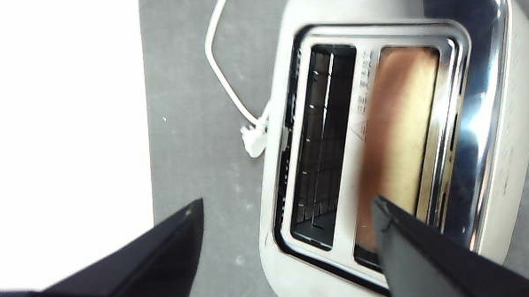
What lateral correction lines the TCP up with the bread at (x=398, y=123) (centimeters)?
Right by 6.5 cm
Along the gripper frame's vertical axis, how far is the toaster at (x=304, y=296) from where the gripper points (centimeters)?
Down by 13.8 cm
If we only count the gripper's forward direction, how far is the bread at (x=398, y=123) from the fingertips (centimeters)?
11.1 cm
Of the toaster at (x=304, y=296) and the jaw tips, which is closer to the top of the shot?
The jaw tips
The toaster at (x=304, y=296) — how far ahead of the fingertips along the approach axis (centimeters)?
11.0 cm
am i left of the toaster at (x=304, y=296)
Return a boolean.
True
